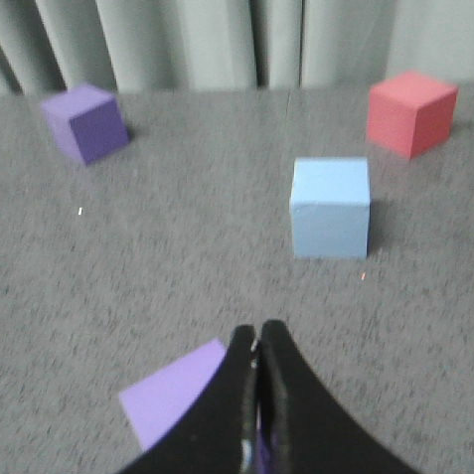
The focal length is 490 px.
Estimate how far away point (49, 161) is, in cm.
55.7
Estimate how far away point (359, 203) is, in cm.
36.6
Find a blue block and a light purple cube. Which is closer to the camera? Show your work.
Blue block: at (332, 186), depth: about 38.4 cm
Light purple cube: at (84, 119), depth: about 51.8 cm
Depths: 38.4 < 51.8
Closer to the camera: blue block
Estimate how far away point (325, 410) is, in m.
0.078
